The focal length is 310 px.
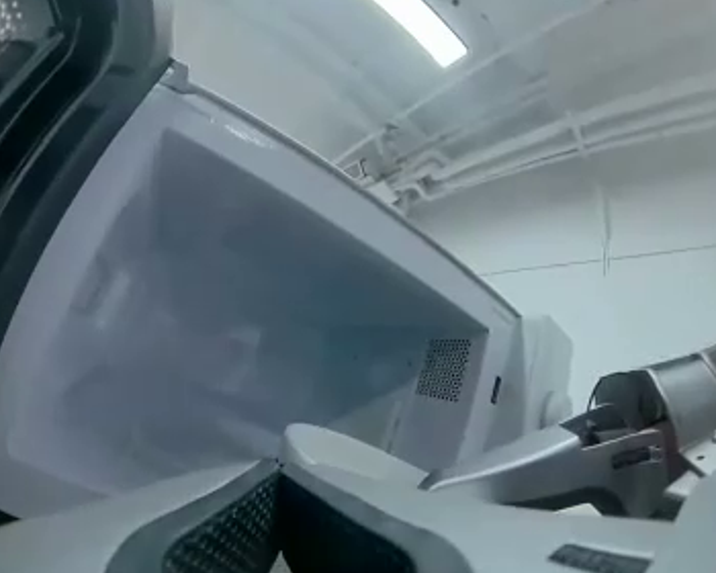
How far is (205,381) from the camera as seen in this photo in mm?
362

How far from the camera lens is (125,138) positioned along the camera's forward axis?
4.30 inches

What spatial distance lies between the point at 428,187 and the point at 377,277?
9.016 feet

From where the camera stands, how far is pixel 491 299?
0.874 ft

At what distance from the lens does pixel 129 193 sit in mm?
126

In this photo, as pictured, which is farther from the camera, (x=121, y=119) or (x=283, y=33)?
(x=283, y=33)

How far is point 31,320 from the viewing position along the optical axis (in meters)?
0.079

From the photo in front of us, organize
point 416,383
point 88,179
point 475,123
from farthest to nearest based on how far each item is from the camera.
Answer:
point 475,123
point 416,383
point 88,179

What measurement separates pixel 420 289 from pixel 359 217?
0.073 meters

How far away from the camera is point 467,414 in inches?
9.38

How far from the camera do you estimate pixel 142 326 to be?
0.320 meters

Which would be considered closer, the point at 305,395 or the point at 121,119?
the point at 121,119

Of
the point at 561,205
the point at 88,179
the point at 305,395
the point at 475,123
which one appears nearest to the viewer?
the point at 88,179

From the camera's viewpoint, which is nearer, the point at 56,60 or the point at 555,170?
the point at 56,60

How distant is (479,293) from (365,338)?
167 millimetres

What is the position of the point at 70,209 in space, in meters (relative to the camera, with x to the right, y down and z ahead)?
(-0.113, -0.034, 0.090)

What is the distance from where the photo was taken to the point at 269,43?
2288 millimetres

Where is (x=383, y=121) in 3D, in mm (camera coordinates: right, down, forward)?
(284, -1561, 2829)

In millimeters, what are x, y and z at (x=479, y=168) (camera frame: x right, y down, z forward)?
(989, -934, 2430)

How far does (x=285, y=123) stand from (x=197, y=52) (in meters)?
1.162

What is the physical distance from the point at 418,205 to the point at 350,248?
3.285 meters

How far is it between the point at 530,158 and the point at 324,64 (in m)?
1.829

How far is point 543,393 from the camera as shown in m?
0.256
